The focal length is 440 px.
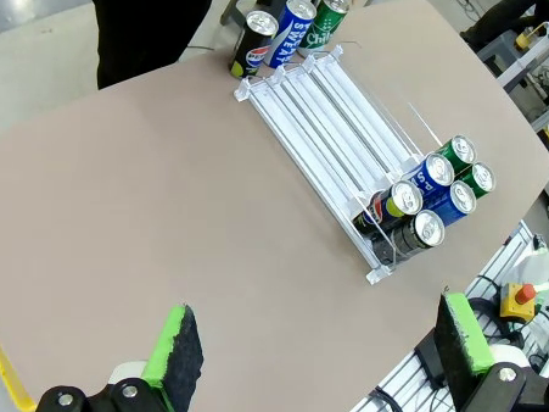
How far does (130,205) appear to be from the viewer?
0.579 metres

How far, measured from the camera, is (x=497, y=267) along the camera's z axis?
3.187 ft

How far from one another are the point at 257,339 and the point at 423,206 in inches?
12.29

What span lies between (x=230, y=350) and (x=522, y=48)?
2316 mm

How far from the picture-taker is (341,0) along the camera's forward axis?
699mm

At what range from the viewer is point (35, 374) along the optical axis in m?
0.455

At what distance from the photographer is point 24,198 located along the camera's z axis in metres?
0.528

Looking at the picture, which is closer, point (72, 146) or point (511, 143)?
point (72, 146)

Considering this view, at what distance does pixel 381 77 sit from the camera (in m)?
0.853

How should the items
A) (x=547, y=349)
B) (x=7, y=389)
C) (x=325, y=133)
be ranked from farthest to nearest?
1. (x=7, y=389)
2. (x=547, y=349)
3. (x=325, y=133)

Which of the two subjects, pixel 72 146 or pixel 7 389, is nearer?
pixel 72 146

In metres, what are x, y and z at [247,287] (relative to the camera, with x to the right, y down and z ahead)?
(-0.037, 0.111, 0.595)

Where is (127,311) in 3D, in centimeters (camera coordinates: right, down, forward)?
(-18.6, 13.4, 52.7)

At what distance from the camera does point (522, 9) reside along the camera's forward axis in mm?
2032

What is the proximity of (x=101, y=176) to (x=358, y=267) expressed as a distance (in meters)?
0.402

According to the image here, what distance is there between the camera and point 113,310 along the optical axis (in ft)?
1.709

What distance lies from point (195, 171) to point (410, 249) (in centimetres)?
32.7

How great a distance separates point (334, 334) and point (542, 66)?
10.524ft

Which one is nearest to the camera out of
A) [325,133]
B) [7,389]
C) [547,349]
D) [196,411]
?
[196,411]

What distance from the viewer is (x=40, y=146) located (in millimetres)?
560

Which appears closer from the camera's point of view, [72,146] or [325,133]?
[72,146]

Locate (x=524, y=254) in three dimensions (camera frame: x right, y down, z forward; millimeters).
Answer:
(649, 132, 1021)

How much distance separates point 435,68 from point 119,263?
0.794m
